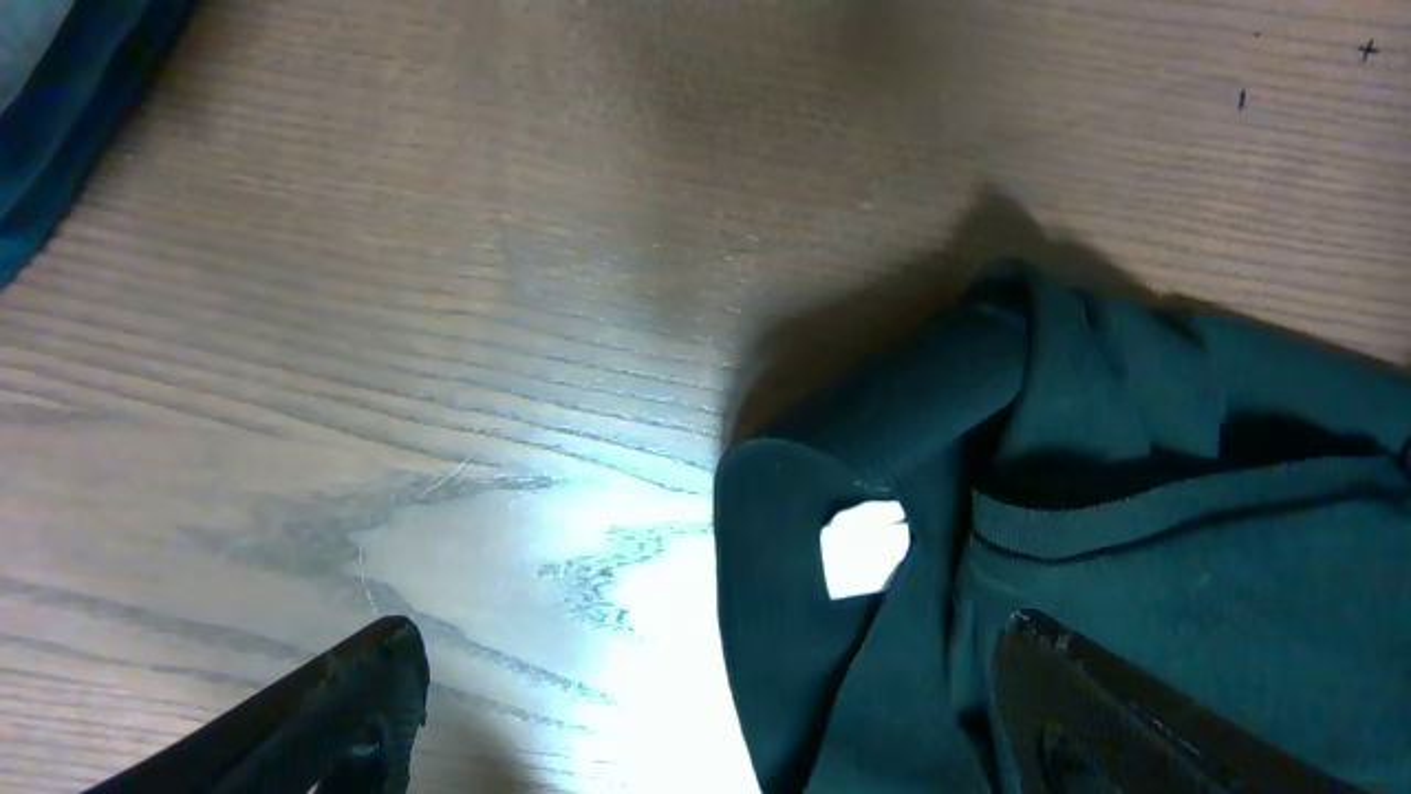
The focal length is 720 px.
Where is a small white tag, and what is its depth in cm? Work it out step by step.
Pixel: (865, 539)
Edges: (823, 555), (908, 542)
Size in pixels = √((908 - 823)² + (555 - 542)²) = 86 px
Physical size ≈ 2.8 cm
Distance = focal length · physical size / size in pixels = 720 · 2.8 / 86 = 23.4 cm
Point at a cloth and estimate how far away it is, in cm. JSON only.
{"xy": [1138, 459], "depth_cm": 20.8}
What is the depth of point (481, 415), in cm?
22.7
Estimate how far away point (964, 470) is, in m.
0.222
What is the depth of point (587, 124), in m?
0.214
